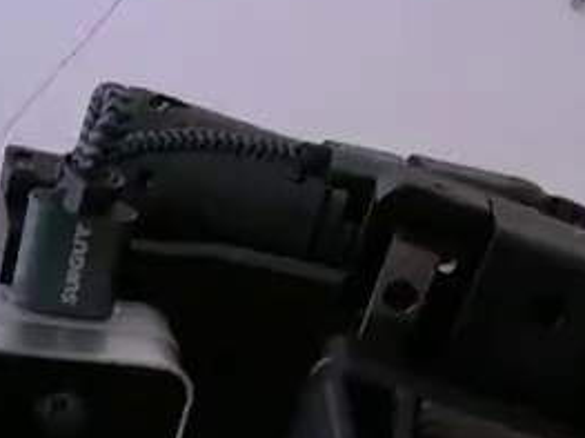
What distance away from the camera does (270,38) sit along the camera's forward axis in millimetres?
823

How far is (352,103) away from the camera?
32.85 inches

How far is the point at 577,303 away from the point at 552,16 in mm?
759

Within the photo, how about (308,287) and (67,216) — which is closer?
(67,216)

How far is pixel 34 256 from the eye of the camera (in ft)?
0.465

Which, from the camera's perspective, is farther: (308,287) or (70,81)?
(70,81)

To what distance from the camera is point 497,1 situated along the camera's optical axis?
836mm

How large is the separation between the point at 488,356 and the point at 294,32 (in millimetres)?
707

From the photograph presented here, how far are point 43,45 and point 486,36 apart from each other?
0.396 meters

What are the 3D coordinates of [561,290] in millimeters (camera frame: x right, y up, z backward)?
(44, -12, -140)

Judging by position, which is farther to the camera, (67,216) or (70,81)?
(70,81)

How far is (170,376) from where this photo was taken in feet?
0.471

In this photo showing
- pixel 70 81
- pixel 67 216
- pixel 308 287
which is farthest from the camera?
pixel 70 81

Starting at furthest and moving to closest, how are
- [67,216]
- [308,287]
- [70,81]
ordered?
[70,81], [308,287], [67,216]

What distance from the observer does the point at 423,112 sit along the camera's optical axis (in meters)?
0.840

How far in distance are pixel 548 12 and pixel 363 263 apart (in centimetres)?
75.4

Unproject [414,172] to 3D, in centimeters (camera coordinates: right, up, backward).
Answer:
(2.3, 0.8, -16.3)

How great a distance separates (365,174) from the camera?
0.619 ft

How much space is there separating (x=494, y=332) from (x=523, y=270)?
0.038 feet

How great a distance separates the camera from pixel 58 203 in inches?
5.55

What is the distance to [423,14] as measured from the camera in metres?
0.832

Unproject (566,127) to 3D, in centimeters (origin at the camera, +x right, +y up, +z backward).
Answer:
(26.9, 8.9, -85.2)

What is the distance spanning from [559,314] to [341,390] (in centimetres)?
3.9
